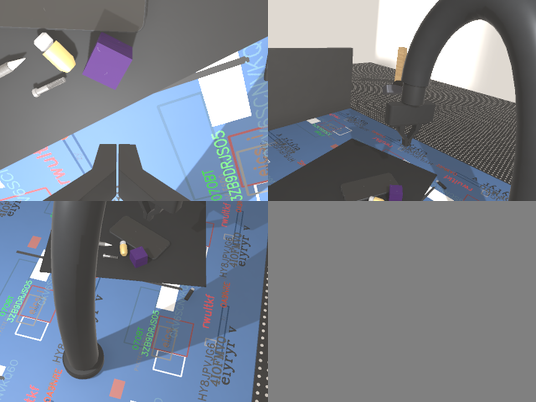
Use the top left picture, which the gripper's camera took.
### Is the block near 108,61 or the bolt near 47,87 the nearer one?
block

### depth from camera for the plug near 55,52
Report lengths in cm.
26.0

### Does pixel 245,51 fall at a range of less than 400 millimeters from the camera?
yep

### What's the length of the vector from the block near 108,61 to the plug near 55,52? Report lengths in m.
0.054

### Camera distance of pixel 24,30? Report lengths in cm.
26.8

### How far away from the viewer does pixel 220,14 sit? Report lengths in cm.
26.2

